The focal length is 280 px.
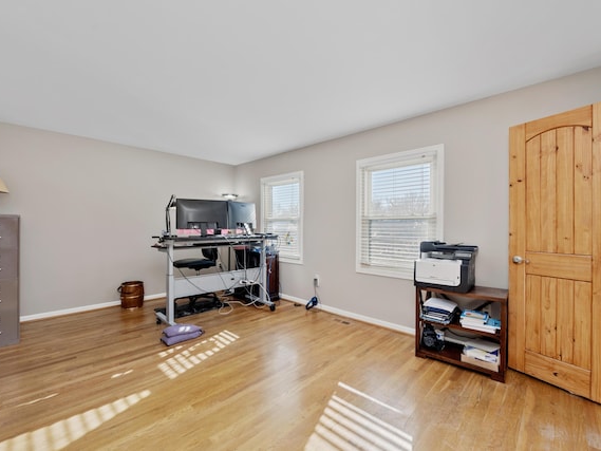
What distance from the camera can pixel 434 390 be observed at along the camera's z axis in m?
2.10

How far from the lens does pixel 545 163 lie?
2240 mm

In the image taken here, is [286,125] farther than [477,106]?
Yes

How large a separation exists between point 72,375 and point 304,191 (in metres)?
3.29

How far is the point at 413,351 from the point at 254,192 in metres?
3.58

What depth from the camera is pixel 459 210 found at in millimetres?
2844

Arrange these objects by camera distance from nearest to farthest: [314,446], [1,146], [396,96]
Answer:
[314,446] → [396,96] → [1,146]

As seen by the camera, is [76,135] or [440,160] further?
[76,135]

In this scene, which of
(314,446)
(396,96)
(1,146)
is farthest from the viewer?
(1,146)

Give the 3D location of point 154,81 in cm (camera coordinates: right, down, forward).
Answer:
(-123, -121, 231)

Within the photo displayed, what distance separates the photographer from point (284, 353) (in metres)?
2.63

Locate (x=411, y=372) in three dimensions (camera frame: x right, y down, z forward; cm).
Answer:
(91, 121, 235)

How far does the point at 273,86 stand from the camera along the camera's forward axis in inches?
95.7

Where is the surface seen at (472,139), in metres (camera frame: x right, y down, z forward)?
(1.64, -0.82, 2.77)

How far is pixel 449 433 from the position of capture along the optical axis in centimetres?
166

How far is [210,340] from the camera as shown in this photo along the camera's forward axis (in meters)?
2.88

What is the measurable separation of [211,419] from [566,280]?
8.67 feet

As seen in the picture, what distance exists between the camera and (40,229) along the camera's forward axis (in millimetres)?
3412

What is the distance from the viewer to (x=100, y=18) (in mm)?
1580

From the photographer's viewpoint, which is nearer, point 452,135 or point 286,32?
point 286,32

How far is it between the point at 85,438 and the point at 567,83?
4.14m

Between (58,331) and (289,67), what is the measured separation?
3670 millimetres

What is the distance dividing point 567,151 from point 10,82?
4.45m
